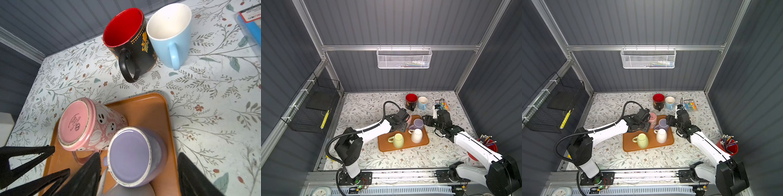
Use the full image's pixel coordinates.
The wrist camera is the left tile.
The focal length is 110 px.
the light blue mug located at (172, 42) left or right of hand	right
the light blue mug located at (172, 42) ahead of fingertips along the gripper's axis	14.9 centimetres
